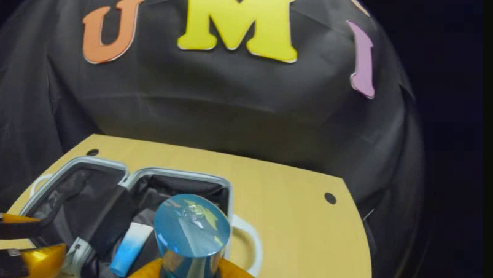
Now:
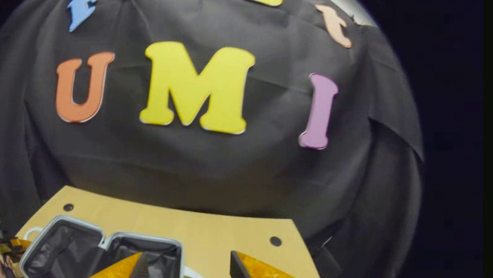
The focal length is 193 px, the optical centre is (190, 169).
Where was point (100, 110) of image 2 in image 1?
[132, 44]
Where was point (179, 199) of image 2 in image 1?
[221, 139]
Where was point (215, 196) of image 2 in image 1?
[263, 136]
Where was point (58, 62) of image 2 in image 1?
[83, 15]
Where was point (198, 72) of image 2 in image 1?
[239, 1]
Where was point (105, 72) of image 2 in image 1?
[137, 10]
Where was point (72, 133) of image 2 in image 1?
[100, 75]
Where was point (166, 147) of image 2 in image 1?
[208, 74]
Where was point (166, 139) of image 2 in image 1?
[208, 65]
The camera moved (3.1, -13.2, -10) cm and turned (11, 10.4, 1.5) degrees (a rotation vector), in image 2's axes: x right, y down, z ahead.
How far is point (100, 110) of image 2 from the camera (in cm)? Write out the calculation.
In image 1: (132, 44)
Lens distortion: too large to triangulate
Depth: about 70.7 cm
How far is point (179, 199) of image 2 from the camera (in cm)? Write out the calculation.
In image 1: (221, 139)
Lens distortion: too large to triangulate
Depth: about 79.1 cm
